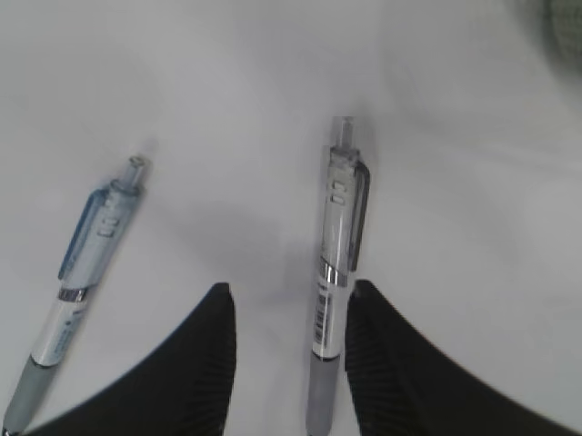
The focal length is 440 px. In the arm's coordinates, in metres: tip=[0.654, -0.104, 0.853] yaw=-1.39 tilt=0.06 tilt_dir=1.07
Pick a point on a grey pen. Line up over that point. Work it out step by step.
Grey pen: pixel (348, 174)
Spot straight below the gripper: (291, 212)
Error right in the picture ≈ 0.020 m
Error up in the picture ≈ 0.018 m
Picture right, in the arm's axes = (cos(yaw), sin(yaw)) = (cos(-1.39), sin(-1.39)) = (0.180, -0.984)
Picture up, in the arm's axes = (-sin(yaw), cos(yaw)) = (0.984, 0.180)
Move = error right × picture right + error up × picture up = 0.020 × (0.180, -0.984) + 0.018 × (0.984, 0.180) = (0.021, -0.016) m
Goal = tip + move = (0.654, -0.104) + (0.021, -0.016) = (0.675, -0.120) m
Distance to move = √(0.021² + (-0.016)²) = 0.026 m
Lined up before the move (within 0.02 m)? 0.026 ≥ 0.02, so no
